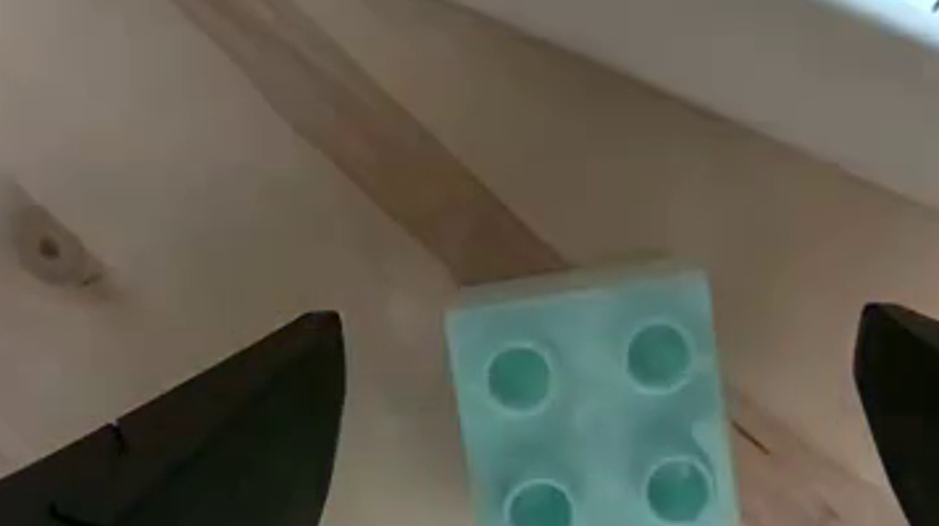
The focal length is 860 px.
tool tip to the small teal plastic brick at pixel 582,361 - 1.0 centimetres
